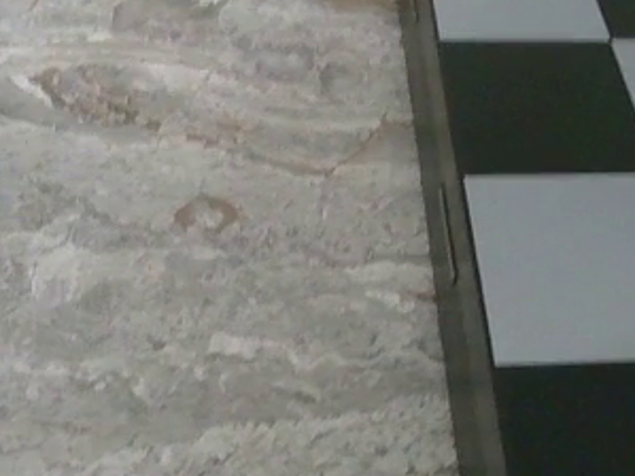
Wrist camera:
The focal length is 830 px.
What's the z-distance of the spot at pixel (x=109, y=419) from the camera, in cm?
17.5 cm.
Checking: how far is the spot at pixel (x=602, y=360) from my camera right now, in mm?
139 mm.
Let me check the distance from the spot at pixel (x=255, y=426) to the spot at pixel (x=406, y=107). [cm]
9.7 cm.
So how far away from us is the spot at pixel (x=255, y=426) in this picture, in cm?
17.5 cm.
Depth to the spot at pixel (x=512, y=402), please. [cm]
13.5 cm.
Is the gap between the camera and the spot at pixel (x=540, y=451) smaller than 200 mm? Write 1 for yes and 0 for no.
1
